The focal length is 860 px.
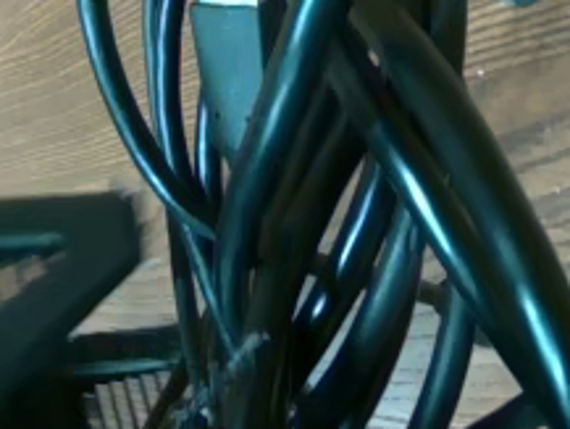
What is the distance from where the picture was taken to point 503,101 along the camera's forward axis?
0.25 m

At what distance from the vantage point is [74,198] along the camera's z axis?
0.17 metres

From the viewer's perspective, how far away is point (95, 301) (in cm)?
15.6

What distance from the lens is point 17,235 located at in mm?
161

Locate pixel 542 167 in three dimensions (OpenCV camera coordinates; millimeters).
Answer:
(76, -14, 252)

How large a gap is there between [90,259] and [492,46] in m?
0.14

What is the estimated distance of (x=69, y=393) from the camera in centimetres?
22.2

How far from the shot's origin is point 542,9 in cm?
23.2

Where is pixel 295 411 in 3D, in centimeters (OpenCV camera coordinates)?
(0.1, 2.0, 9.2)

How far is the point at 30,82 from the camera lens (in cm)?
50.8

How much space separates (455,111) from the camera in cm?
8.2

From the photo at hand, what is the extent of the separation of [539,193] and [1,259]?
0.525 ft

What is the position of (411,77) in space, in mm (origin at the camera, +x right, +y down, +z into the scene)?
(12, -14, 83)

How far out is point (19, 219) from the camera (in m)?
0.16
